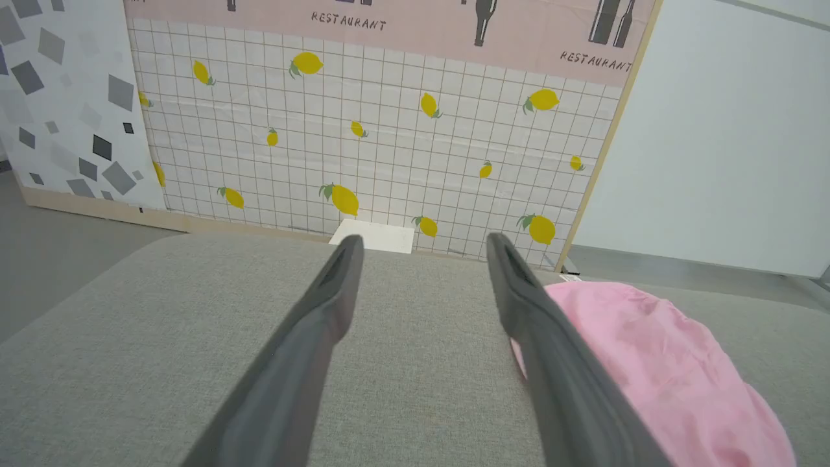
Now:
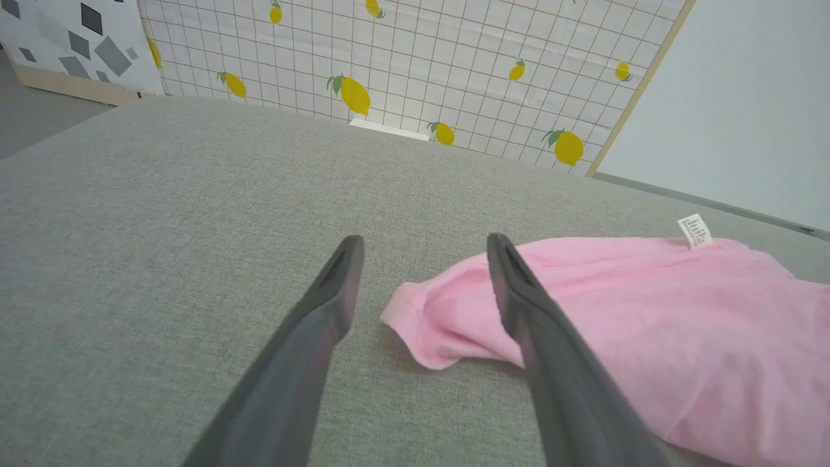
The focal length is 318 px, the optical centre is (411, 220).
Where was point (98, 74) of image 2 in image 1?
[103, 193]
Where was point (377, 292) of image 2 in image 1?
[384, 428]
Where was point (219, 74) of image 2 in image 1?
[219, 189]
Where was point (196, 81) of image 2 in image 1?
[197, 196]
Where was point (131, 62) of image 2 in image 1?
[136, 182]
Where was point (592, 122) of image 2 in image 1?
[558, 206]
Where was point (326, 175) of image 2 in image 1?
hidden
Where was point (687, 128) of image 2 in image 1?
[645, 198]
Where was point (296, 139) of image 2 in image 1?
[301, 274]
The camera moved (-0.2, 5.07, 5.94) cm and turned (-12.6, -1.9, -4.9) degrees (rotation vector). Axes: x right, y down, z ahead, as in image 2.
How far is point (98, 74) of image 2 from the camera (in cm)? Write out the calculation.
In image 1: (103, 193)
Lens distortion: too large to triangulate
Depth by eye ~ 88.3 cm
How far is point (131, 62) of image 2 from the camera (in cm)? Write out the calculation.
In image 1: (136, 182)
Lens distortion: too large to triangulate
Depth by eye ~ 84.8 cm
